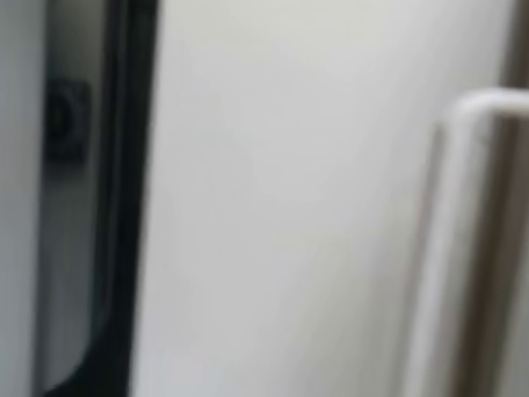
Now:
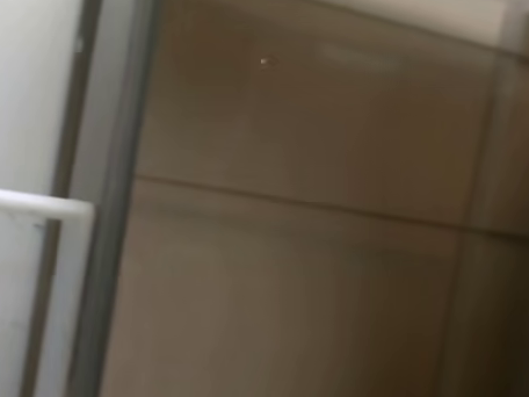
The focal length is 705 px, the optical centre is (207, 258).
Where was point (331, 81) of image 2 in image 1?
out of view
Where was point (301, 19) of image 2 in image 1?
out of view
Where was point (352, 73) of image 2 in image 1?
out of view
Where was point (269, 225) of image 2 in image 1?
out of view
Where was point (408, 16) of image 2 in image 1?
out of view
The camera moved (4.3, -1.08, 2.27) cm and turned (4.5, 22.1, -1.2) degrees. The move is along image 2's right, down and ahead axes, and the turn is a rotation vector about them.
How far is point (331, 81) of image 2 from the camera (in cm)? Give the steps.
In image 1: out of view, so can't triangulate
Depth ≈ 25.2 cm
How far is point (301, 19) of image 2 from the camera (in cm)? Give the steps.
In image 1: out of view, so can't triangulate
Depth ≈ 24.4 cm
